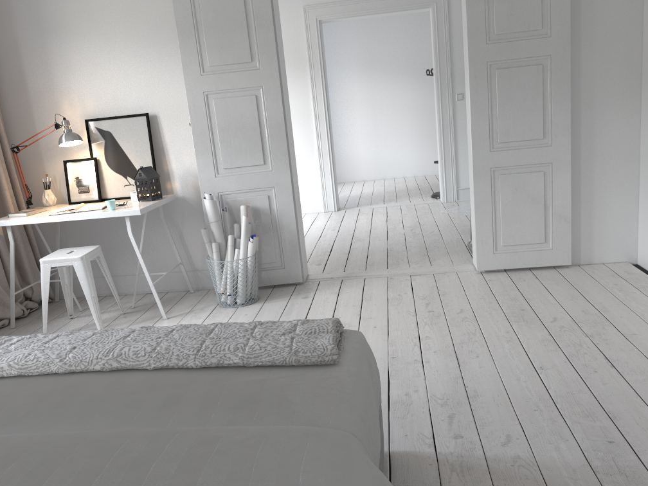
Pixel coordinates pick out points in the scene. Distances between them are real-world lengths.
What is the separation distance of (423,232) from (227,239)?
2280 millimetres

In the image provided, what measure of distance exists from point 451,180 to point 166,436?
6.22 m

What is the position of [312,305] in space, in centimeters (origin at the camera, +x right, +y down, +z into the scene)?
(-8, 43, 388)

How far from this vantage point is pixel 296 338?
5.88 ft

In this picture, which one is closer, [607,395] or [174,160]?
[607,395]

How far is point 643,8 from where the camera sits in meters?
3.72

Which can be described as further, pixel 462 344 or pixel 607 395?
pixel 462 344

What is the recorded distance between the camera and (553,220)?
4045mm

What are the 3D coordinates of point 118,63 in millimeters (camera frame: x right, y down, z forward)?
(-1502, -1314, 4168)

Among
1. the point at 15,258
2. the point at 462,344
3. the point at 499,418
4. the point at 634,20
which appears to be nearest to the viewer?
the point at 499,418

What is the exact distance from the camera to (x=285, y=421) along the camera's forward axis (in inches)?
56.3

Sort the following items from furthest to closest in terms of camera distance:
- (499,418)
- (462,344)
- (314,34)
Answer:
(314,34) → (462,344) → (499,418)

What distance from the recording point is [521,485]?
1.91 metres

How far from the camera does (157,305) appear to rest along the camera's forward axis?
13.9 feet

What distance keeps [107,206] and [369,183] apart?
611 cm

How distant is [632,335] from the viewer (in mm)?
2937

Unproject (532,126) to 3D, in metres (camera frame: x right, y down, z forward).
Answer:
(1.43, -0.80, 3.90)

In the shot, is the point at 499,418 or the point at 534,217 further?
the point at 534,217

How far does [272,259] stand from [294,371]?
8.67ft

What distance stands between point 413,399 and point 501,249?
6.40 feet

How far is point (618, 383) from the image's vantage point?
8.15 feet

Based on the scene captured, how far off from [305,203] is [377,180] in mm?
2848

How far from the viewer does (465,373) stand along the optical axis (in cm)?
271
